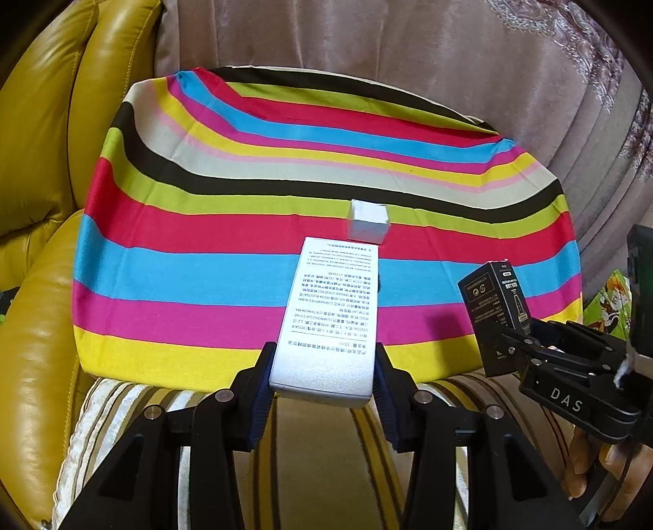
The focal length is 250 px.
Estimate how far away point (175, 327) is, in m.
0.197
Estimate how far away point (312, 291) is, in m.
0.115
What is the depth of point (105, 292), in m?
0.191
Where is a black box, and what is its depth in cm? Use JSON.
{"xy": [496, 310], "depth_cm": 14.6}
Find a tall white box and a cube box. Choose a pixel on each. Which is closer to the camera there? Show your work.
Tall white box: at (331, 314), depth: about 10.8 cm
Cube box: at (368, 222), depth: about 27.5 cm
Depths: 10.8 < 27.5
Answer: tall white box
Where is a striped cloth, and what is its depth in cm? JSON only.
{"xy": [204, 228], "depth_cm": 27.1}
